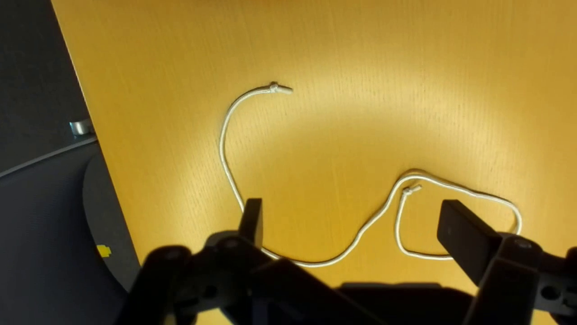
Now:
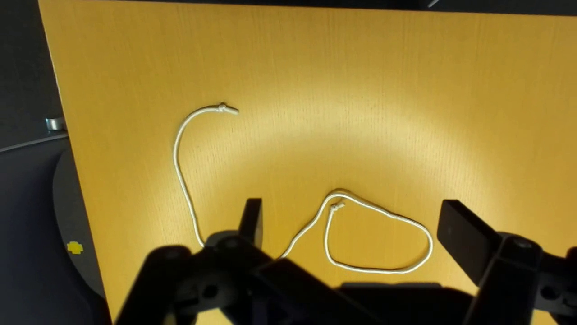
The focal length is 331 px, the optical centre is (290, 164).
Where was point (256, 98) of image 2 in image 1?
[313, 71]
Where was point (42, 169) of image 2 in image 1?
[71, 177]
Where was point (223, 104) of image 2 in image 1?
[275, 84]
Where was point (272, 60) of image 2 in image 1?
[331, 22]
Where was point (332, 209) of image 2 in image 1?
[404, 193]
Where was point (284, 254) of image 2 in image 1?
[351, 247]
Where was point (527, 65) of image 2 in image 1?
out of view
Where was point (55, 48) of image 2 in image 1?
[72, 35]
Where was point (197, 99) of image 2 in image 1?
[243, 80]
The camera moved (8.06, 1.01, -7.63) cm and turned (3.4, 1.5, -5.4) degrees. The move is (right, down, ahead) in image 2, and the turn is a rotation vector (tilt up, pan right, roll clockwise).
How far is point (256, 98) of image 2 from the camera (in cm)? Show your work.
Same point in image 1: (313, 71)
Lens distortion: small
Without the rotation = (313, 71) rotated by (-3.4, -1.5, 5.4) degrees = (312, 94)
Parallax in x = 312 − 256 = 56 px
Pixels from centre = 312 − 290 = 22 px
Depth = (focal length × move right − pixels from centre × move ahead) / parallax = (331 × 8.06 − 22 × (-7.63)) / 56 = (2667.86 − (-167.86)) / 56 = 2835.72 / 56 = 50.6 cm
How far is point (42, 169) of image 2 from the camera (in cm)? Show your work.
Same point in image 1: (71, 177)
Lens distortion: small
Without the rotation = (71, 177) rotated by (-3.4, -1.5, 5.4) degrees = (57, 176)
Parallax in x = 57 − 42 = 15 px
Pixels from centre = 57 − 290 = -233 px
Depth = (focal length × move right − pixels from centre × move ahead) / parallax = (331 × 8.06 − (-233) × (-7.63)) / 15 = (2667.86 − 1777.79) / 15 = 890.07 / 15 = 59.3 cm
